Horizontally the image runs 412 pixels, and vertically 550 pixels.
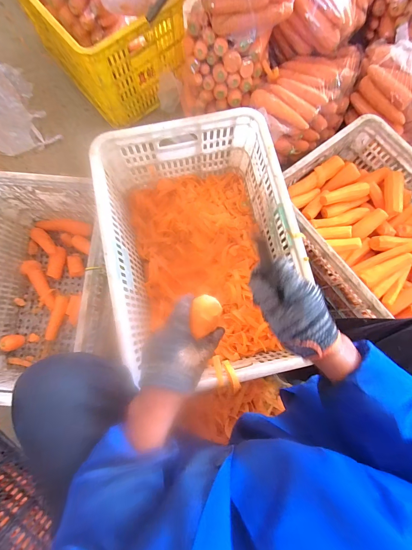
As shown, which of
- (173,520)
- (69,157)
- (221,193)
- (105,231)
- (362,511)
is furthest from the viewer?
(69,157)

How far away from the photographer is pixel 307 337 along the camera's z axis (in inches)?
12.42

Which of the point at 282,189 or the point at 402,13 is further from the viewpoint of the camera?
the point at 402,13

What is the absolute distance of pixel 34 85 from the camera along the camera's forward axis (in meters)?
1.035

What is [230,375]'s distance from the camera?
0.525m

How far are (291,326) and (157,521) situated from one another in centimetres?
23.2

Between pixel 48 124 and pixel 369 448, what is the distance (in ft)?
4.265

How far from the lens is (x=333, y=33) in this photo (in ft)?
2.454

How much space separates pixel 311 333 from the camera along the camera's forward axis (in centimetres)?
31.5

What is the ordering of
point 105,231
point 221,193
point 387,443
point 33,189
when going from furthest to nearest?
point 221,193
point 33,189
point 105,231
point 387,443

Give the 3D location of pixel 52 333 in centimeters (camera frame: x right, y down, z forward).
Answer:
(-47.9, 18.4, 81.9)

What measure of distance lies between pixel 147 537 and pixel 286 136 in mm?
975

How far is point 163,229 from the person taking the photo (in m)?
0.840

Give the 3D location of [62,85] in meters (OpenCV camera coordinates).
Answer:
(-0.568, -0.752, 1.039)

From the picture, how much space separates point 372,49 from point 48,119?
1.114 metres

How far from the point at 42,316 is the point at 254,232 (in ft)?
2.381

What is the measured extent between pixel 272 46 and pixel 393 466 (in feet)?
3.864

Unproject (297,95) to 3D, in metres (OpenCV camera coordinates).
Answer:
(0.278, -0.546, 0.795)

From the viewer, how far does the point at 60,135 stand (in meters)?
0.987

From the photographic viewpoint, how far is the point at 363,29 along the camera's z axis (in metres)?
0.874

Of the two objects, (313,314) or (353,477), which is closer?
(353,477)

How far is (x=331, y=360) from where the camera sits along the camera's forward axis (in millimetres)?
318
